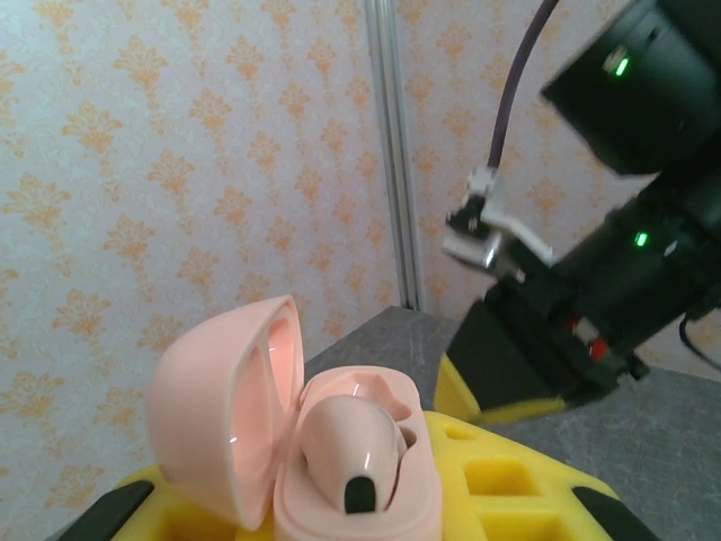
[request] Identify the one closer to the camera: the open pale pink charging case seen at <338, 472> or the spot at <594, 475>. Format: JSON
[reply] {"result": "open pale pink charging case seen at <338, 472>"}
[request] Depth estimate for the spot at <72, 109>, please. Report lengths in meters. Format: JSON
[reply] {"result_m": 0.449}
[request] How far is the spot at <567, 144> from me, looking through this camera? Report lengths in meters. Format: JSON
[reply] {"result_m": 0.638}
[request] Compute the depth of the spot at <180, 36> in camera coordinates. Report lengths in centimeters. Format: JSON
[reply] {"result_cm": 51.9}
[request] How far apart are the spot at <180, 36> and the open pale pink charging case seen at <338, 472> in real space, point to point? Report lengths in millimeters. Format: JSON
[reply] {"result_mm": 589}
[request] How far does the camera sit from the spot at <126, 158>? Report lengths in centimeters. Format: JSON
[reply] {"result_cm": 49.4}
